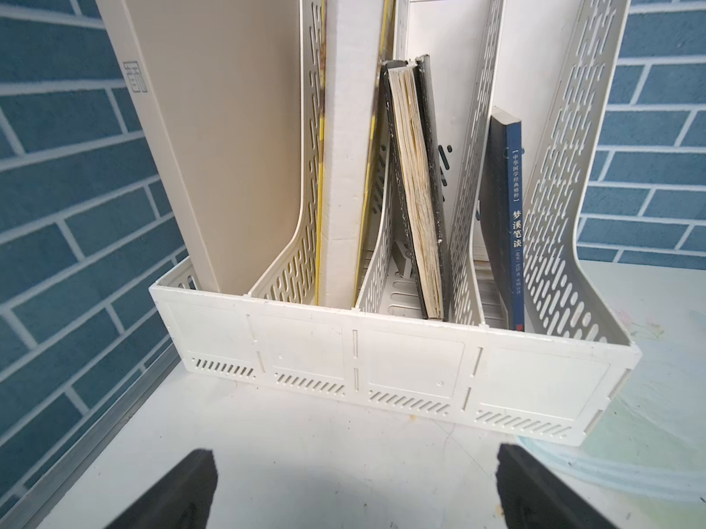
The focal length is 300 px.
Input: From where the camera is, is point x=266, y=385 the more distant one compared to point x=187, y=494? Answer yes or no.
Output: yes
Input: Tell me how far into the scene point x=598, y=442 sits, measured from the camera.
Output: about 207 millimeters
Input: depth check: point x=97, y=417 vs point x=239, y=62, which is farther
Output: point x=97, y=417
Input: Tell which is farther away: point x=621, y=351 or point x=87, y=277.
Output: point x=87, y=277
